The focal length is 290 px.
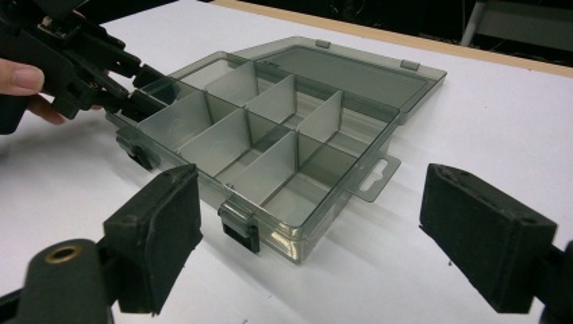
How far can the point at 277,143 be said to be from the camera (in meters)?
0.190

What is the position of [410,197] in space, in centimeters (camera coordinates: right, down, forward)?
(8.8, 2.6, 20.7)

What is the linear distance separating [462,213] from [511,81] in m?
0.323

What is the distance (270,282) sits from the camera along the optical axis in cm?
16.8

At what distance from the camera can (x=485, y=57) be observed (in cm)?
40.7

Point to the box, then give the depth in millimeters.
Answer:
(284, 234), 152 millimeters

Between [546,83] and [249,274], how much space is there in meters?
0.354

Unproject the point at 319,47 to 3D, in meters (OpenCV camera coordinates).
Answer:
(0.044, -0.150, 0.387)

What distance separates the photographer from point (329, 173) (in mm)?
204

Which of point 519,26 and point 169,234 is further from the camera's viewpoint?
point 519,26

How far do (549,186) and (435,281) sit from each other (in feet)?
0.404

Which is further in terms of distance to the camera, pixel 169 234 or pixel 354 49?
pixel 354 49

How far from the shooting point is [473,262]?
7.0cm

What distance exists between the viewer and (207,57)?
0.294 m

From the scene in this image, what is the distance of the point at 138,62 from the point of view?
26.5 cm

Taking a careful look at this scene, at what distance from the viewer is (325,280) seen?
16.7 centimetres

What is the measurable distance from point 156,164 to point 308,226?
0.458 ft

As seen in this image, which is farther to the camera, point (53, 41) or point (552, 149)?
point (552, 149)
